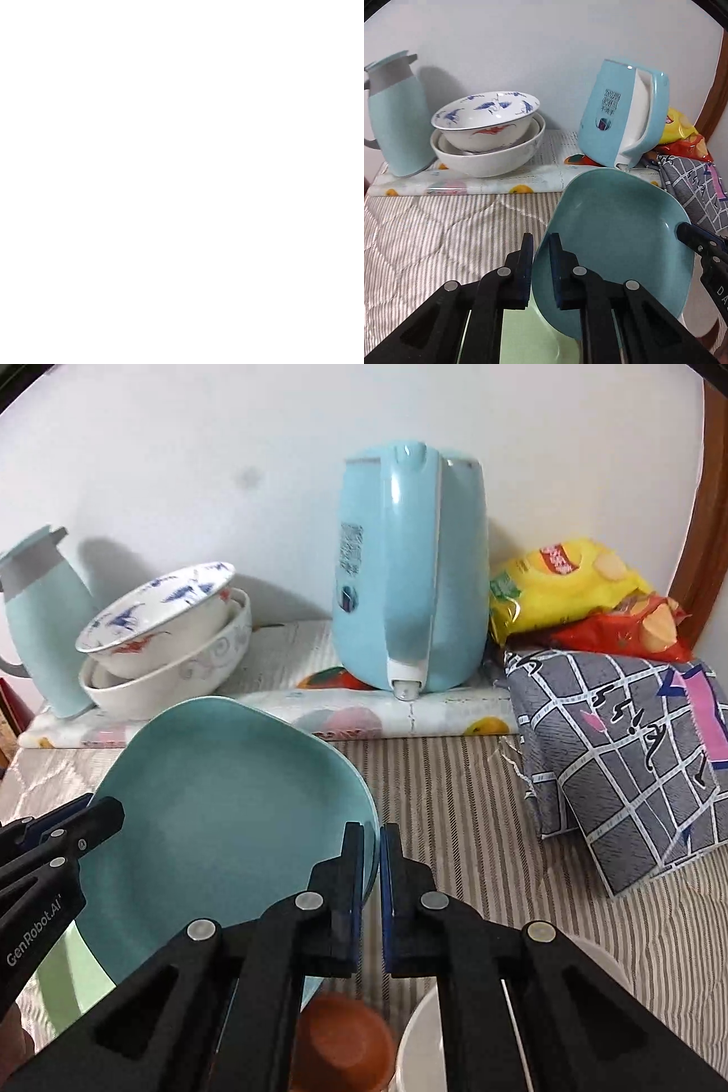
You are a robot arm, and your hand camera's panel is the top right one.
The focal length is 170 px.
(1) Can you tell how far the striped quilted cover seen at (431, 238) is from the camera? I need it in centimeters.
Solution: about 20.0 cm
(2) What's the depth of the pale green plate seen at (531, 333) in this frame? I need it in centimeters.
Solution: about 13.2 cm
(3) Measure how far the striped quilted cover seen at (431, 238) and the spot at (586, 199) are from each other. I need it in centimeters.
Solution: about 21.9 cm
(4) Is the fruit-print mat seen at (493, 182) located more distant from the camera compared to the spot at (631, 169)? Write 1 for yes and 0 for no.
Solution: 0
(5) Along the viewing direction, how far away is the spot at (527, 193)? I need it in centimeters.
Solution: about 26.9 cm
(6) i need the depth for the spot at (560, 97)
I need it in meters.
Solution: about 0.355 m
